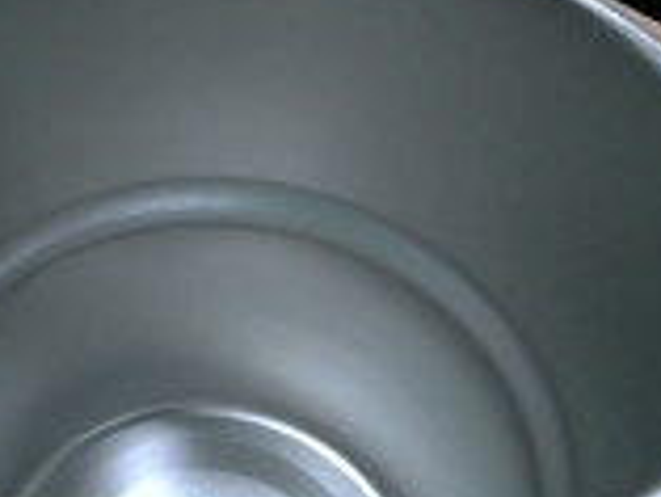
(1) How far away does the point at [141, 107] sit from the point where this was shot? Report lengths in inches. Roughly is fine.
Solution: roughly 5 in
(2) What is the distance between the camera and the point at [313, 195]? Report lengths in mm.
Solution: roughly 127 mm
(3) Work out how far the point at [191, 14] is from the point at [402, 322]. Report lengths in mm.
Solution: roughly 49 mm
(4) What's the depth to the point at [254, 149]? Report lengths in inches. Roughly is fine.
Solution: roughly 5 in
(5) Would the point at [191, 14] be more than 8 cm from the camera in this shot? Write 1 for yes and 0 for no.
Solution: 1
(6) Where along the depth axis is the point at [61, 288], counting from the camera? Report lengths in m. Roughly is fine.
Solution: roughly 0.12 m
